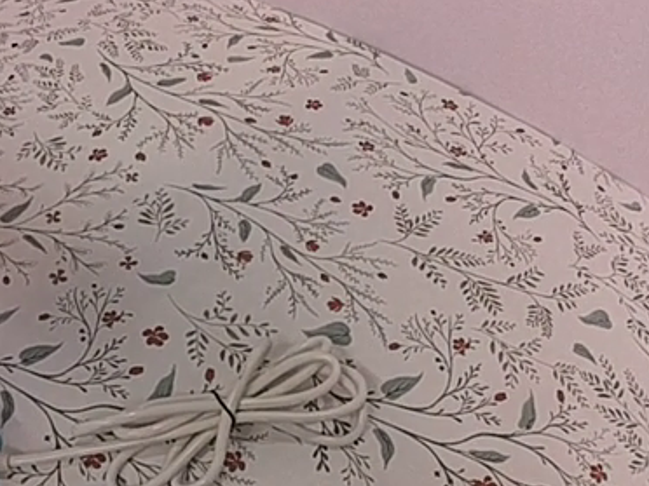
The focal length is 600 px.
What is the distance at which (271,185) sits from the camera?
1.633 ft

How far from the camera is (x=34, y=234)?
0.433 meters

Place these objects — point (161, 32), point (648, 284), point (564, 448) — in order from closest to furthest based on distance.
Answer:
1. point (564, 448)
2. point (648, 284)
3. point (161, 32)

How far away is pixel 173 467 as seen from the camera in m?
0.322

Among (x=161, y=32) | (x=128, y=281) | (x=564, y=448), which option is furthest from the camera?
(x=161, y=32)

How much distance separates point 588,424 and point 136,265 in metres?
0.355

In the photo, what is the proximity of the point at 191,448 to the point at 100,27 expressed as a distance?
0.521 meters

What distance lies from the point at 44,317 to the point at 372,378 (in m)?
0.235

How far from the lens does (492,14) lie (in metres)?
0.556

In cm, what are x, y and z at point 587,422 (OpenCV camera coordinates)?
(19.4, 12.5, 39.2)

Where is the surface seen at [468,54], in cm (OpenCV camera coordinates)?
(15.5, -20.0, 60.2)

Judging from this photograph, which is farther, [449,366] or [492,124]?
[492,124]

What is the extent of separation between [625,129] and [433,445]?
1.255 ft

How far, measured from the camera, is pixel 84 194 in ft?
1.528

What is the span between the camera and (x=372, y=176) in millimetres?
520

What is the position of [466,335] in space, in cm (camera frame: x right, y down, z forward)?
(10.5, 6.6, 42.7)

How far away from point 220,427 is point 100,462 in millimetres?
81

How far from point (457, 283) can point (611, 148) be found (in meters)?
0.259

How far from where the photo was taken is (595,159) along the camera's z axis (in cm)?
58.5

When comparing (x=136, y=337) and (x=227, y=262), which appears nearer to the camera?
(x=136, y=337)

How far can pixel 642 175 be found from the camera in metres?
0.560

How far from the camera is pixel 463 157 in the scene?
0.557 m

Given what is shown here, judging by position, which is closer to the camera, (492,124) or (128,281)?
(128,281)
